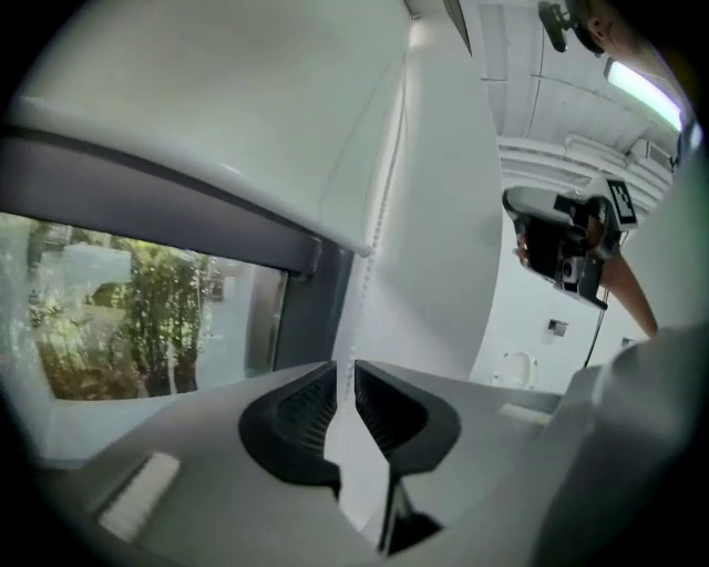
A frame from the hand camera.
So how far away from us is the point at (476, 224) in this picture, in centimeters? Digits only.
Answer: 20.3
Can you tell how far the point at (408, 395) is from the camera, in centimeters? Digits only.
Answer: 6.0
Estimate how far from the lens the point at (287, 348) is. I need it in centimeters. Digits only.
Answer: 34.1
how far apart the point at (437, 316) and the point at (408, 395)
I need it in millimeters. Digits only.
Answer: 200
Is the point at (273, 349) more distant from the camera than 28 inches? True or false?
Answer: false
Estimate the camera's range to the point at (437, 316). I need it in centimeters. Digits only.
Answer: 23.0
